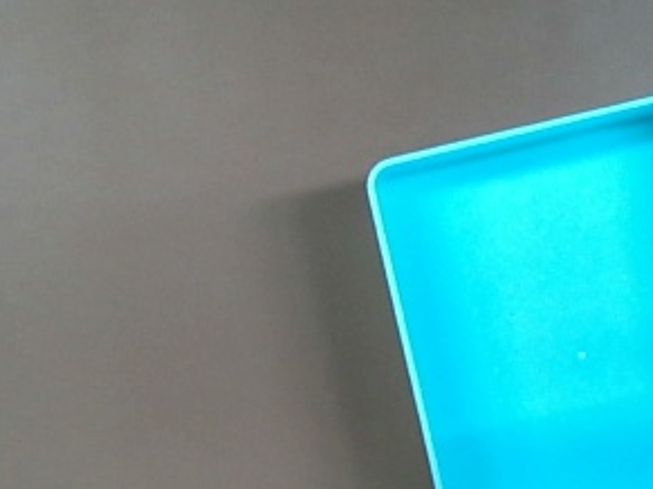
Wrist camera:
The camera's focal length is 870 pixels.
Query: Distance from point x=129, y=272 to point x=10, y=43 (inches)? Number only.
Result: 7
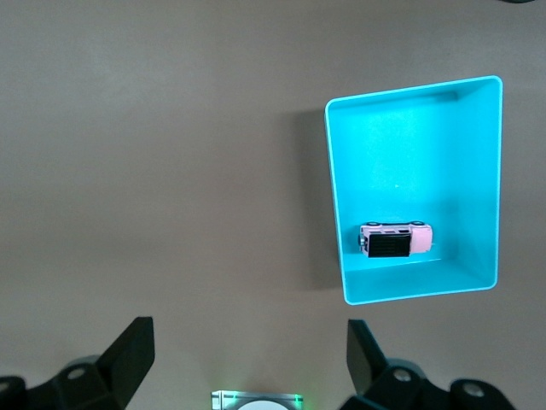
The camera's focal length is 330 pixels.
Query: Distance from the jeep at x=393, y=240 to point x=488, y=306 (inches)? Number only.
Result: 11
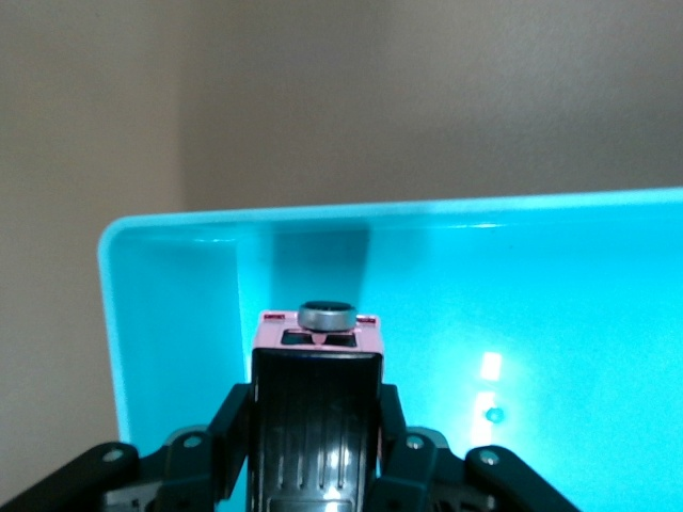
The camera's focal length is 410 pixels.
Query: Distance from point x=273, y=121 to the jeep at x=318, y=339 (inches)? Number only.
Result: 6
